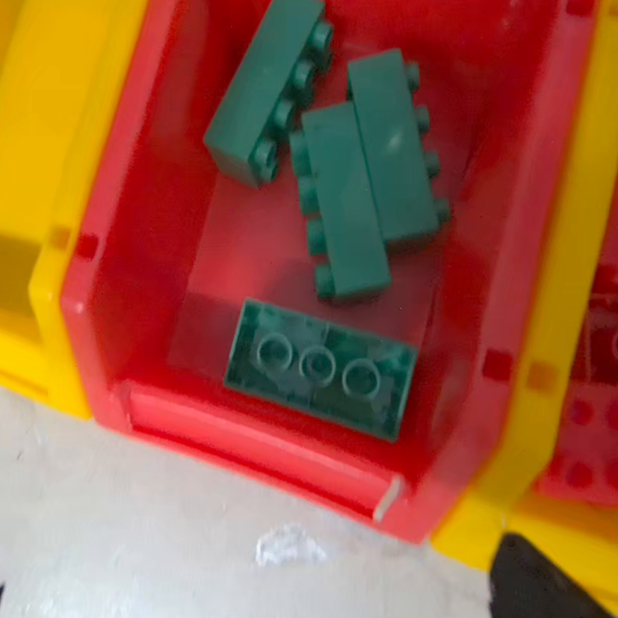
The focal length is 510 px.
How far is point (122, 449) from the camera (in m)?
0.218
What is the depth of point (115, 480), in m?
0.217
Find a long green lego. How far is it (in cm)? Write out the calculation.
Position in the image: (333, 371)
Endpoints: (233, 343), (407, 395)
Size in pixels = √((407 - 233)² + (395 - 343)²) = 182 px
Actual size ≈ 6.3 cm
Distance from the camera = focal length · actual size / size in pixels = 510 · 6.3 / 182 = 17.7 cm
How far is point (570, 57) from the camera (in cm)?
12.6
